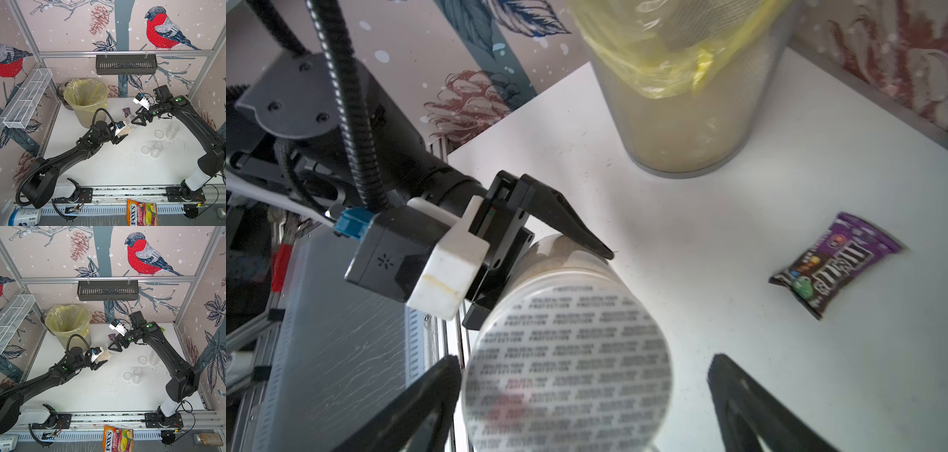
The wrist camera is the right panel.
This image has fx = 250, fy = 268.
fingertip-to-lid seen at (565,373) distance:
1 cm
